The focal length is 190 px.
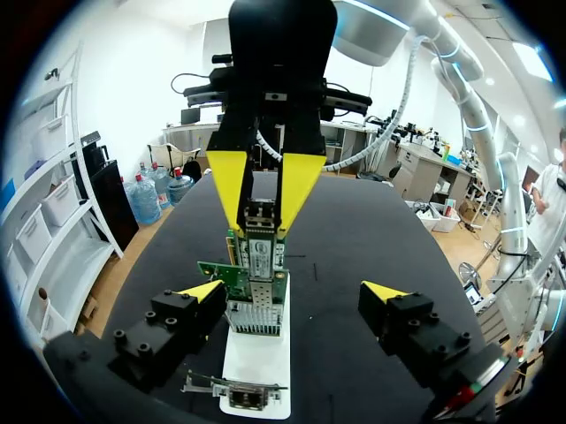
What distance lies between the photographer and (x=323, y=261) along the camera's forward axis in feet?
1.070

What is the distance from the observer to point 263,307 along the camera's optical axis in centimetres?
14.6

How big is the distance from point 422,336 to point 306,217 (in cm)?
39.0

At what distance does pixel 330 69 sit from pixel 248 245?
2980mm

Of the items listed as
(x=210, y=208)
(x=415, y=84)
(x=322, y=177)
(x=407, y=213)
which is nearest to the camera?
(x=210, y=208)

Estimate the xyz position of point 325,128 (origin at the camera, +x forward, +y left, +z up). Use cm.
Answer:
(250.5, -49.2, 129.2)

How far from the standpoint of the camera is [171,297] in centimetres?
6.7

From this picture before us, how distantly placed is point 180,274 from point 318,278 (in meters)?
0.237

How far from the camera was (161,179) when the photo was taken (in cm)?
149.8

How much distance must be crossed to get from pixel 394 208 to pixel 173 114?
121.35 inches

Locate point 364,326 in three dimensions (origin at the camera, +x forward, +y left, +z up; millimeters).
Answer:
(222, -107, -161)

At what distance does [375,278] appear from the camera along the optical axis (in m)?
0.296

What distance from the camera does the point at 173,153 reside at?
62.33 inches

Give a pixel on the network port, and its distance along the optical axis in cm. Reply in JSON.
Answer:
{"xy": [262, 292], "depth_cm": 13.2}

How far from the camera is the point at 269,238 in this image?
10.6 cm

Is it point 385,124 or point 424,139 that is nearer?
point 385,124

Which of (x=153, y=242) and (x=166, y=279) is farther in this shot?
(x=153, y=242)

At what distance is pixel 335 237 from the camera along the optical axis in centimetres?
38.3
